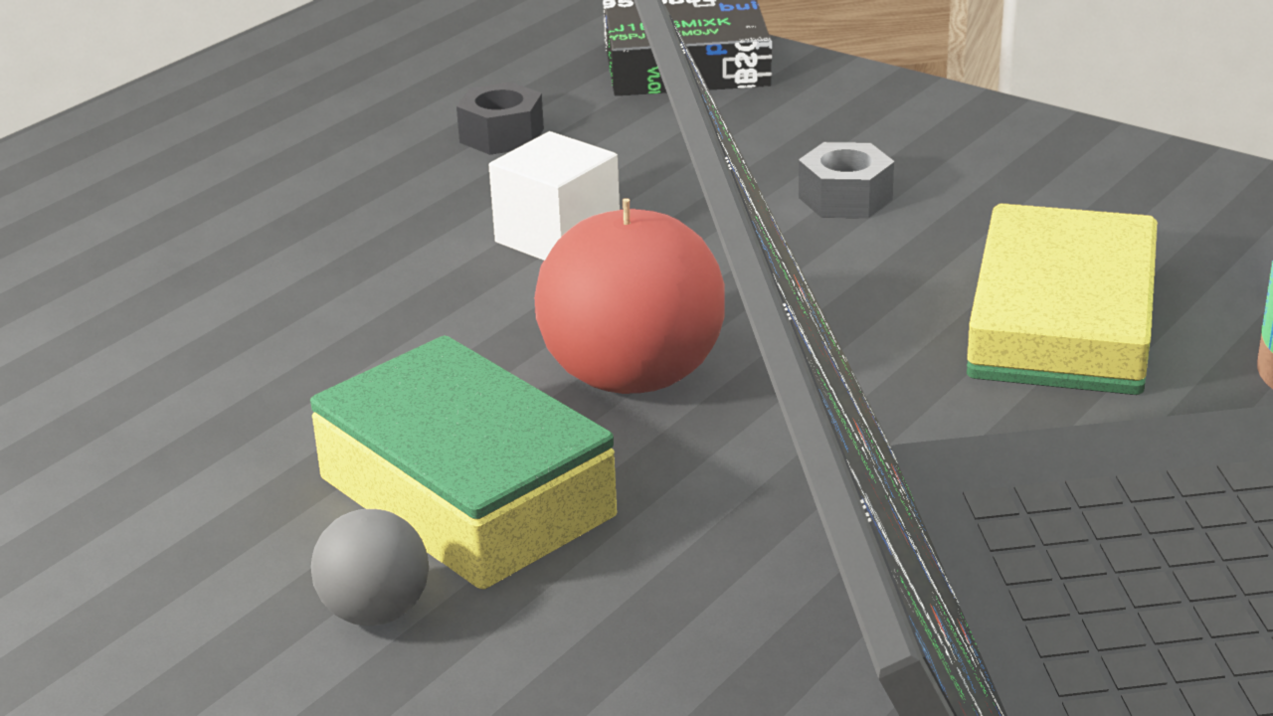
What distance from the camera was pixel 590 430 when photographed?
71.4 cm

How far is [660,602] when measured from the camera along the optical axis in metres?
0.688

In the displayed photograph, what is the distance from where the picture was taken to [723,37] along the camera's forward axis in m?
1.045

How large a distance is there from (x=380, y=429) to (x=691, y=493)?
118 millimetres

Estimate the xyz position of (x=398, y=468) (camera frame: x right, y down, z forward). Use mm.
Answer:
(-85, 39, 705)

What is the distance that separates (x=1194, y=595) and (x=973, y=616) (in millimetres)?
75

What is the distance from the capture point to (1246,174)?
0.950 m

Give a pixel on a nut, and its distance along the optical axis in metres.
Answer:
[845, 180], 0.915 metres

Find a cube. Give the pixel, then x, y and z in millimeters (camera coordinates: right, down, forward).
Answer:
[550,191], at (-38, -73, 876)

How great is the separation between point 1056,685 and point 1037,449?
0.437 feet

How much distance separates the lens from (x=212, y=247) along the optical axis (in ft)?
3.024

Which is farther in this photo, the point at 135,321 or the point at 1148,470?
the point at 135,321

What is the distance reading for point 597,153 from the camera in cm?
89.9

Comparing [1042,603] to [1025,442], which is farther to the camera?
[1025,442]

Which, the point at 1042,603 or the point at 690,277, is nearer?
the point at 1042,603

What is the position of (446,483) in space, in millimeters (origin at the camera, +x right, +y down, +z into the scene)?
(-66, 44, 688)

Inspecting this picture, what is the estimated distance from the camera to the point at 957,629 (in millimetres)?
546

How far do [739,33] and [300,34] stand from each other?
26.3 cm

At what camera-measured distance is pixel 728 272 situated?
0.885 meters
